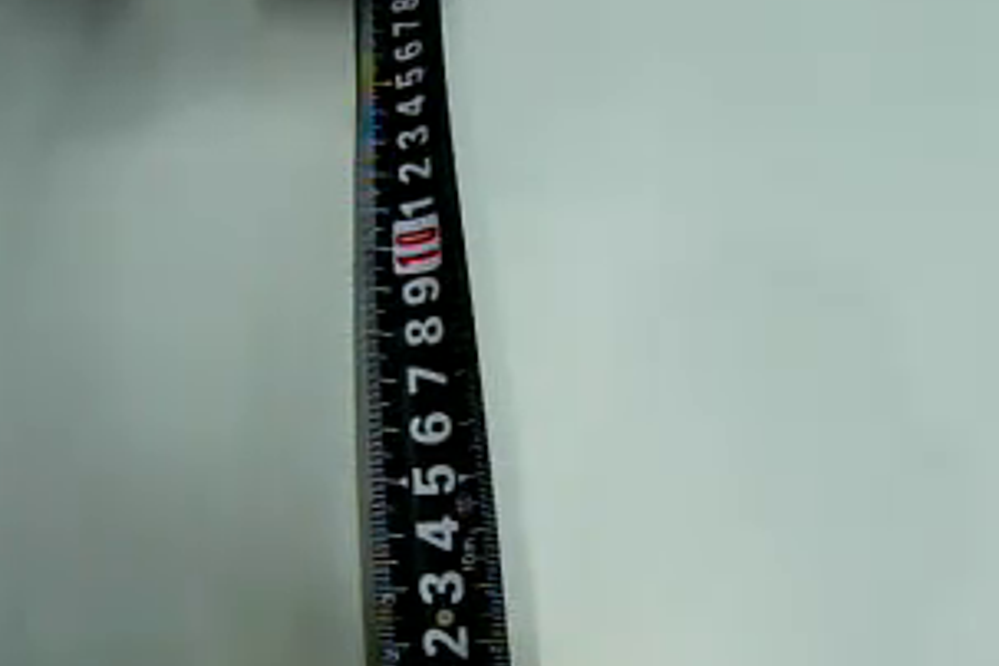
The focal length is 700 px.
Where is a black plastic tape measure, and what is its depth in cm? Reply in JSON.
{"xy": [436, 598], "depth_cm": 11.5}
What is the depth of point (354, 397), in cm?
14.6
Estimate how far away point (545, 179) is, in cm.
16.4
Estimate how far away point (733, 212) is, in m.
0.16
